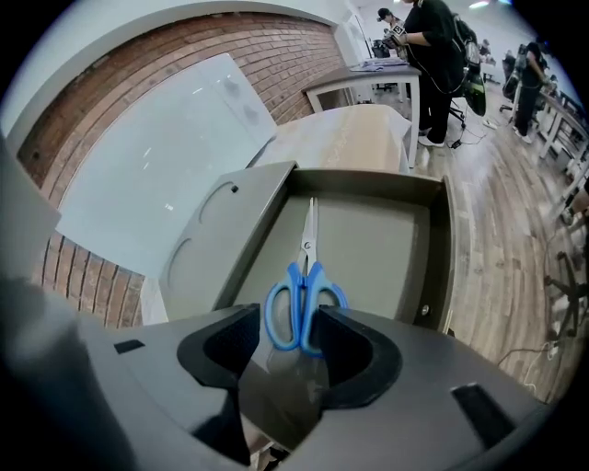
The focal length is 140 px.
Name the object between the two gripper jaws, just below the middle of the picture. It is a pair of scissors with blue handles.
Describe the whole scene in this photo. A gripper with black-tipped jaws is at a pair of scissors with blue handles, which lies in an open grey-green box or drawer. Behind it are a brick wall, a white glossy panel and a table. People in dark clothes stand at desks in the bright room beyond.
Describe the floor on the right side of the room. It is a floor of light greyish-brown wood-look planks.
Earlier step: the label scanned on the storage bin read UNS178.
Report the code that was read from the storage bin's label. UNS178
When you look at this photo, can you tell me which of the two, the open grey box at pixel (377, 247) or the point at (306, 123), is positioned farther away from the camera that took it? the point at (306, 123)
